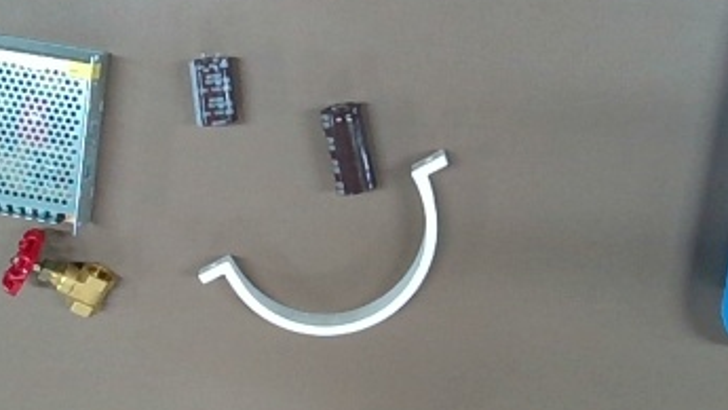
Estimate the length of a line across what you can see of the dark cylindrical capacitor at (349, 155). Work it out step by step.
True size ≈ 6.2 cm
Edges: (341, 105), (355, 192)
Size in pixels = √((355 - 341)² + (192 - 105)²) = 88 px
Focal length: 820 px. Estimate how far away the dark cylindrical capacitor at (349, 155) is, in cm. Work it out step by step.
Distance from the camera = focal length × true size / size in pixels = 820 × 6.2 / 88 = 57.8 cm
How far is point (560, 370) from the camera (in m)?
0.62
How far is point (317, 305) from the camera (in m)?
0.62
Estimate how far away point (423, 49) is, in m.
0.58
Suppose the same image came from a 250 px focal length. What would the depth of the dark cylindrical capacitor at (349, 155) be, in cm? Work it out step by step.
Distance from the camera = focal length × true size / size in pixels = 250 × 6.2 / 88 = 17.6 cm
